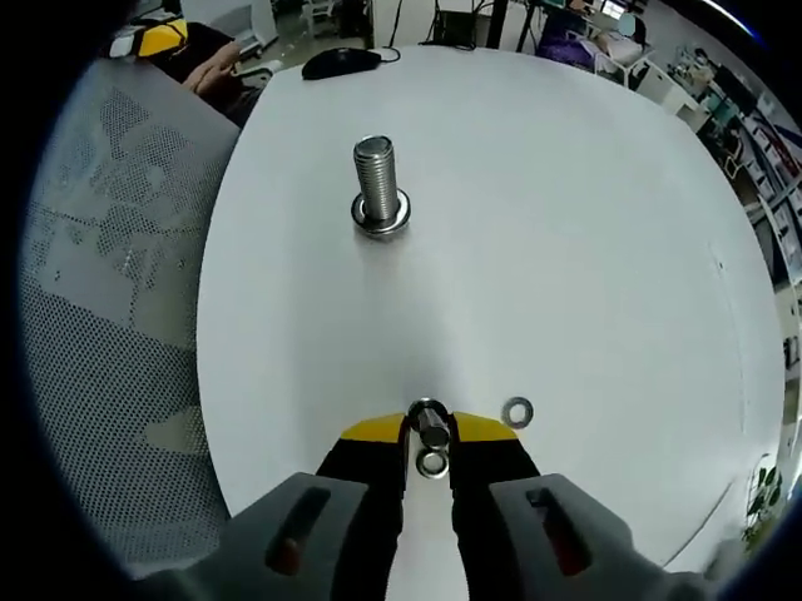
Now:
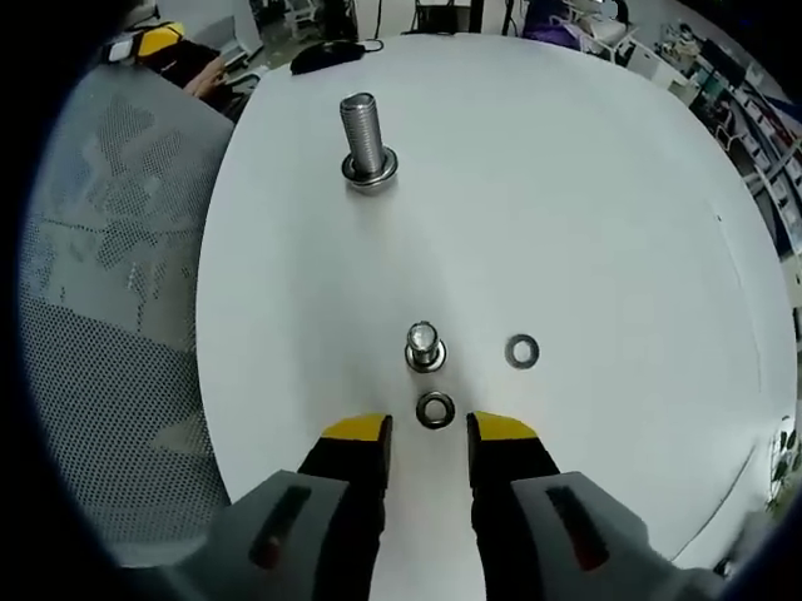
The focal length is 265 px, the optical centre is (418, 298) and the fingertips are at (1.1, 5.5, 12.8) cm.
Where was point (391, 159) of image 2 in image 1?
[404, 205]
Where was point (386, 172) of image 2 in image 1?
[399, 220]
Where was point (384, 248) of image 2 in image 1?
[391, 301]
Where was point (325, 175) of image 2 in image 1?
[332, 204]
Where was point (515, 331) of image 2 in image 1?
[512, 392]
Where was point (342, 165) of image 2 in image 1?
[352, 206]
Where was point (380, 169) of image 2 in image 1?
[392, 217]
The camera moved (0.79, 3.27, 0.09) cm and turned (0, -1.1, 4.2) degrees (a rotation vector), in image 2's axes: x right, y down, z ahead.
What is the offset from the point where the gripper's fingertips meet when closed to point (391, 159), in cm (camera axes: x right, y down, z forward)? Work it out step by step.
Same point in image 1: (404, 205)
Lens distortion: too large to triangulate
Depth by eye ~ 15.3 cm
Right of the camera ~ -1.7 cm
Down from the camera ~ -9.0 cm
From the fingertips = (right, down, depth) - fingertips = (-1.7, -9.0, 15.3) - (1.1, 5.5, 12.8) = (-2.8, -14.5, 2.5) cm
Would the fingertips close on that exact spot? no
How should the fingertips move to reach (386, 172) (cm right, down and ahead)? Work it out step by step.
Same point in image 1: (399, 220)
Lens distortion: too large to triangulate
Depth by eye ~ 15.2 cm
Right of the camera ~ -2.0 cm
Down from the camera ~ -8.0 cm
From the fingertips = (right, down, depth) - fingertips = (-2.0, -8.0, 15.2) - (1.1, 5.5, 12.8) = (-3.1, -13.5, 2.4) cm
Would the fingertips close on that exact spot? no
